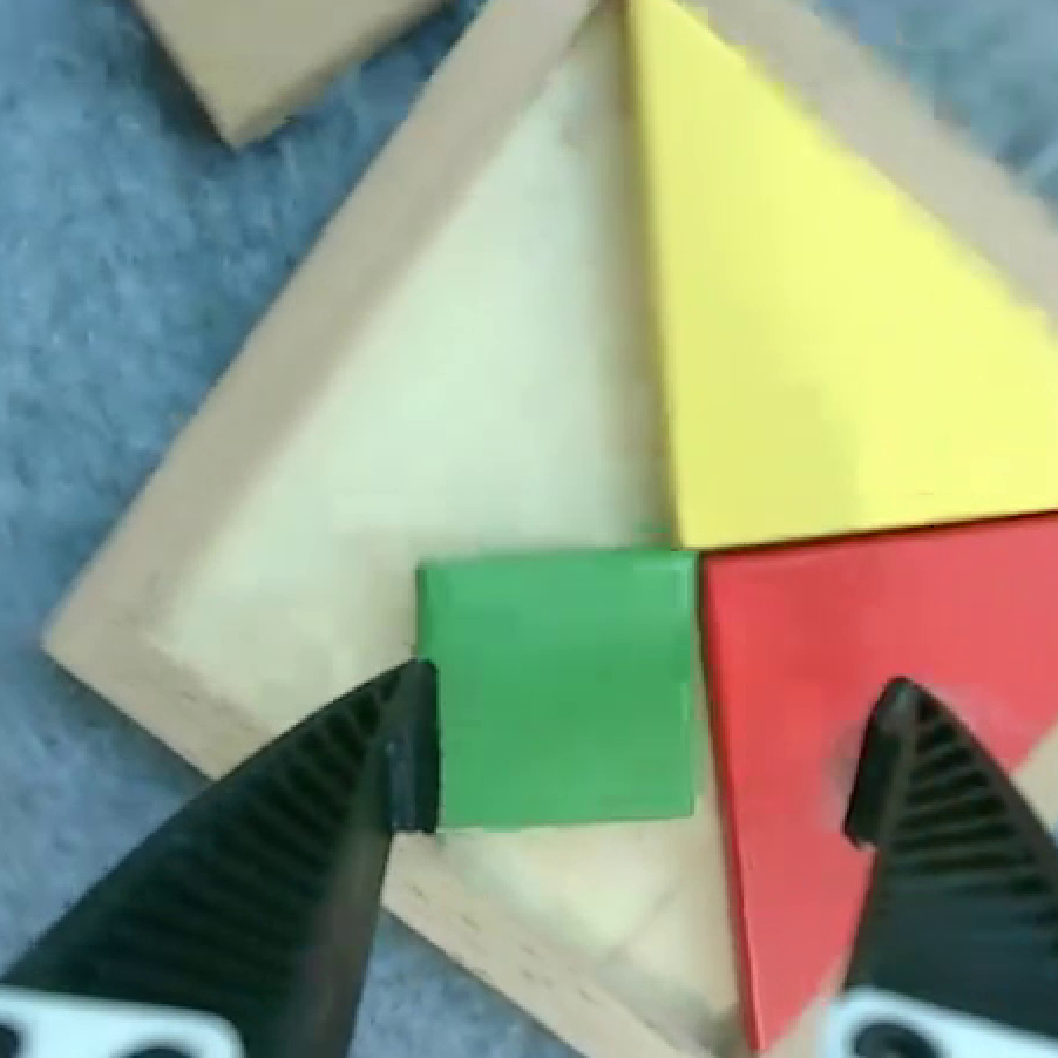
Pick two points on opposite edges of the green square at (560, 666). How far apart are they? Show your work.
Actual size ~ 3.5 cm
Opposite edges: (556, 555), (566, 825)
Size in pixels = sqrt((566 - 556)**2 + (825 - 555)**2) = 270 px
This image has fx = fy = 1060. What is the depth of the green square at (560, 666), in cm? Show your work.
Depth = focal length * actual size / size in pixels = 1060 * 3.5 / 270 = 13.7 cm
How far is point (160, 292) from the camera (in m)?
0.14
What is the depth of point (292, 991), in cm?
8.0
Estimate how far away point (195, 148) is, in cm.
13.6
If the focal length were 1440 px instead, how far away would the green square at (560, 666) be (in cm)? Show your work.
Depth = focal length * actual size / size in pixels = 1440 * 3.5 / 270 = 18.7 cm
